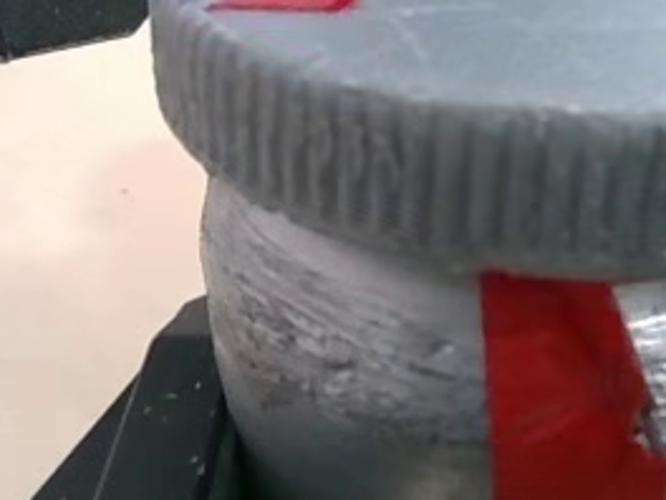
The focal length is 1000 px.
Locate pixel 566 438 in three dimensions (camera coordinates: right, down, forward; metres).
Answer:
(0.013, 0.011, 0.055)

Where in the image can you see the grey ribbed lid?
[573, 66]

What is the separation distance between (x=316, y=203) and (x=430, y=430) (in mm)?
15

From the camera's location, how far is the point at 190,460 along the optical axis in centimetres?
6.7

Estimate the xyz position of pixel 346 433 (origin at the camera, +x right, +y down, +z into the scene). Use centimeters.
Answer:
(0.1, 1.1, 6.1)

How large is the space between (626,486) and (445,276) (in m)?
0.016

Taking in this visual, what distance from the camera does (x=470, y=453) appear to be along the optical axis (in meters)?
0.057

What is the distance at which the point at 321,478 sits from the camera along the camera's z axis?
0.063m

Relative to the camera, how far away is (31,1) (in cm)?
10.5

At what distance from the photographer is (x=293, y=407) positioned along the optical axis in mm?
63

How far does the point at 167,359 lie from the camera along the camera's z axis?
7.5cm

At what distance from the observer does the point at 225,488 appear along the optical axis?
0.068m

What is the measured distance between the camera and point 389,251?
5.5 centimetres
